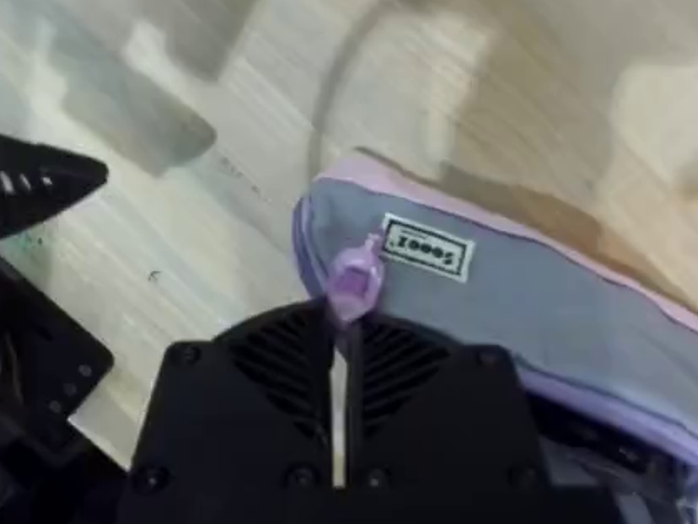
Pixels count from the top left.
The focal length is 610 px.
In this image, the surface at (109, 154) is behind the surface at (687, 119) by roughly 2.6 inches.
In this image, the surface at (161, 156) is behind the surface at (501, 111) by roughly 1.8 inches.
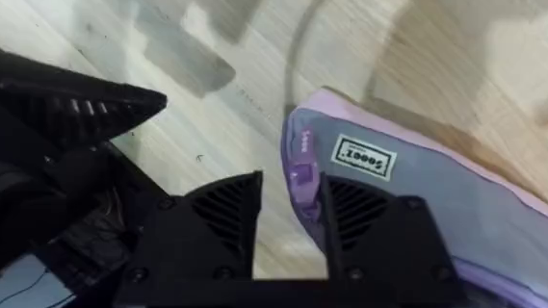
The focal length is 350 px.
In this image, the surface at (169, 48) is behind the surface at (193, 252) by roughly 7.1 inches.
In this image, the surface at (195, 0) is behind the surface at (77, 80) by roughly 3.9 inches.
